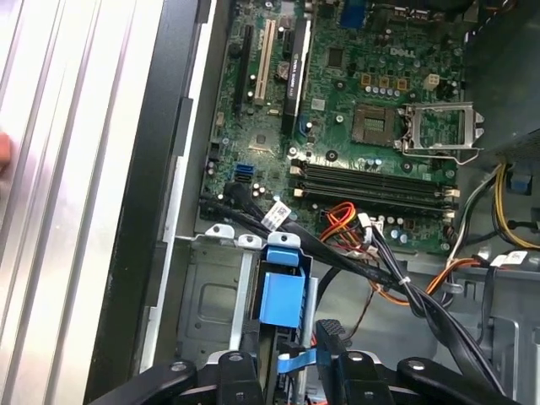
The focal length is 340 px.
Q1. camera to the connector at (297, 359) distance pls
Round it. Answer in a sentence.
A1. Measured from the camera, the connector at (297, 359) is 15 cm away.

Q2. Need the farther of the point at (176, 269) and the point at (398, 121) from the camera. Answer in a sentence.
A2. For the point at (176, 269) versus the point at (398, 121), the deeper object is the point at (398, 121).

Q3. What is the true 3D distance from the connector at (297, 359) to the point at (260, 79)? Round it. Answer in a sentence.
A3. In the real scene, the connector at (297, 359) and the point at (260, 79) are separated by 26 cm, point to point.

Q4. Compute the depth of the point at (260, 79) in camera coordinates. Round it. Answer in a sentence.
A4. The camera sees the point at (260, 79) at a depth of 32 cm.

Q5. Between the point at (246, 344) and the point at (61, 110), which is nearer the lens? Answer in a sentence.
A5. Checking the point at (61, 110) against the point at (246, 344), the one with less depth is the point at (246, 344).

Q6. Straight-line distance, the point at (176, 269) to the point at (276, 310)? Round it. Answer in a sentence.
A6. The segment joining the point at (176, 269) and the point at (276, 310) has a length of 13 cm.

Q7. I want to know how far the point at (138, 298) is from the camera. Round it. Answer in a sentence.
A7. The point at (138, 298) appears at a camera distance of 16 cm.

